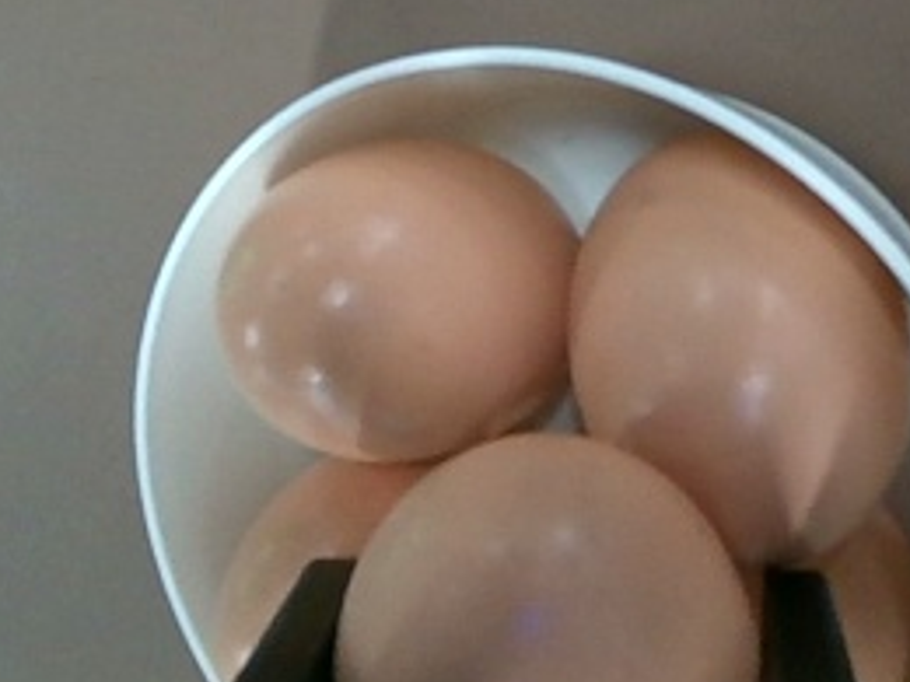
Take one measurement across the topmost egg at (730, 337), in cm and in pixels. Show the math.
Real size ~ 4.4 cm
Opposite edges: (594, 221), (892, 476)
Apparent size = sqrt((892 - 594)**2 + (476 - 221)**2) = 392 px
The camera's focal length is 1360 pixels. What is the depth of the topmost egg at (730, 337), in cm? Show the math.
Depth = focal length * real size / apparent size = 1360 * 4.4 / 392 = 15.3 cm
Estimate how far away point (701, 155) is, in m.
0.15
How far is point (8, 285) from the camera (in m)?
0.24
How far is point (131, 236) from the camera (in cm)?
22.8
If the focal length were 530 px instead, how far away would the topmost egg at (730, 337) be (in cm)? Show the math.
Depth = focal length * real size / apparent size = 530 * 4.4 / 392 = 5.9 cm
